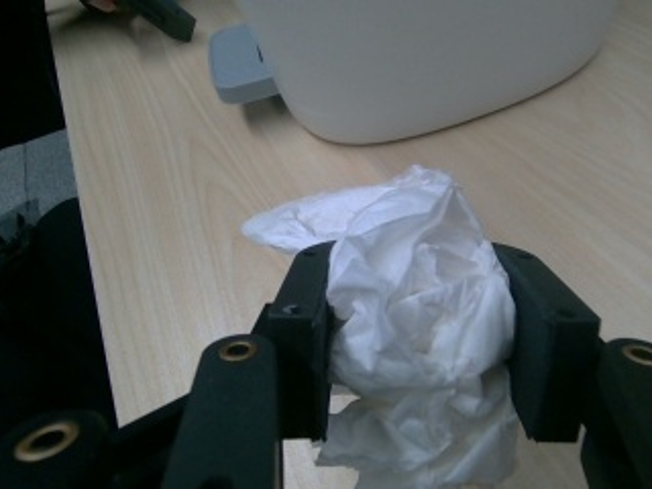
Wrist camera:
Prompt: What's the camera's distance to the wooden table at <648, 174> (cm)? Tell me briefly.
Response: It's 17.2cm away.

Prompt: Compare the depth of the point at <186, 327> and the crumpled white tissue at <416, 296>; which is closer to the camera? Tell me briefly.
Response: It's the crumpled white tissue at <416, 296>.

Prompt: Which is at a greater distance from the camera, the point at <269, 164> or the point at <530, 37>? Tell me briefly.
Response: Probably the point at <269, 164>.

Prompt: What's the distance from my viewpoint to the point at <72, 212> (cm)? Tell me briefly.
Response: It's roughly 35.9cm from the lens.

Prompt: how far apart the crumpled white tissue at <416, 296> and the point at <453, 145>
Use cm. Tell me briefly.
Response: About 14.9cm apart.

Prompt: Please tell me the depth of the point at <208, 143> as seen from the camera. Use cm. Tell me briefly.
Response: The camera is 25.4cm from the point at <208, 143>.

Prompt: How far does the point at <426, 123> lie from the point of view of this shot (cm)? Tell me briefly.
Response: Its depth is about 20.9cm.

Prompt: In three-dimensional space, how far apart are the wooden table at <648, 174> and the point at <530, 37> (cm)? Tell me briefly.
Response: Roughly 7.7cm in a straight line.

